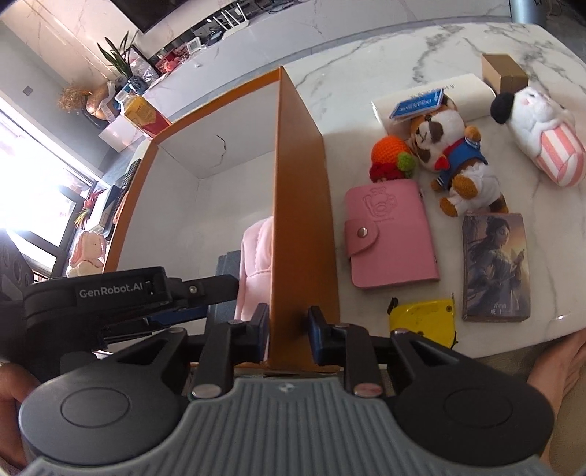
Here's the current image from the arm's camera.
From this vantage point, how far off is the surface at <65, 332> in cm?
It's 9.7 centimetres away.
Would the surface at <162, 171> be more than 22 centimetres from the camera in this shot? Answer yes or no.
Yes.
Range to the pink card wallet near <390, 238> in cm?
Estimated at 22.6 centimetres.
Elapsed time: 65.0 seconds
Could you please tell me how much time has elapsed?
The elapsed time is 65.0 seconds.
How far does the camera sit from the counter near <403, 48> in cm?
Close to 36.8 centimetres.
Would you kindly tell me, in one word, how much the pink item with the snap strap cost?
Unknown
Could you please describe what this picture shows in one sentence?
A robot gripper or hand-held gripper is positioned over an open brown box with a pale interior, beside a marble-patterned surface holding plush toys, a pink wallet-like item and other small objects.
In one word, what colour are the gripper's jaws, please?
Black
